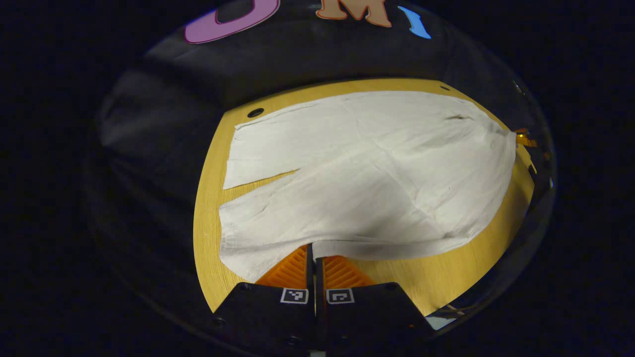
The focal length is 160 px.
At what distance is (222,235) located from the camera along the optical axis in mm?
178

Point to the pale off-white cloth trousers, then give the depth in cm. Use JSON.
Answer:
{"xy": [366, 173], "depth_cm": 20.2}

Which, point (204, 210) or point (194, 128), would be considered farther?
point (194, 128)

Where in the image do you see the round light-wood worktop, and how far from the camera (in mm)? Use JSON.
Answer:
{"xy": [208, 208], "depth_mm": 220}

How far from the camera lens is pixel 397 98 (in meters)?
0.324

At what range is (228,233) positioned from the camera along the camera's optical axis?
178 millimetres

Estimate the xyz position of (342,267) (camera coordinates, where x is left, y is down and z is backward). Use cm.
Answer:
(-1.8, 7.1, -10.0)

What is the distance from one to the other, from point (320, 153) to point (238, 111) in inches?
15.46

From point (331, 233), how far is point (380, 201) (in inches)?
2.82

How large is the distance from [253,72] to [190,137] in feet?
1.099

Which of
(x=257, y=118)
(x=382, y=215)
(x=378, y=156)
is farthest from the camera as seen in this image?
(x=257, y=118)

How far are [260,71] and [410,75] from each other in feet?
1.885

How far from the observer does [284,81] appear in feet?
1.328

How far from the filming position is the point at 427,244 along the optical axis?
0.421 ft

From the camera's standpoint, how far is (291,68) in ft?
1.181

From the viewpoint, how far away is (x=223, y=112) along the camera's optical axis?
1.456 ft

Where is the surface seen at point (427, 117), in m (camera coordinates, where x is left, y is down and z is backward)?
(-0.242, -0.160, -0.261)

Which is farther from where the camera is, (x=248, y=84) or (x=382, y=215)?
(x=248, y=84)

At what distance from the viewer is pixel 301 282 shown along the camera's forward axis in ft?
0.268
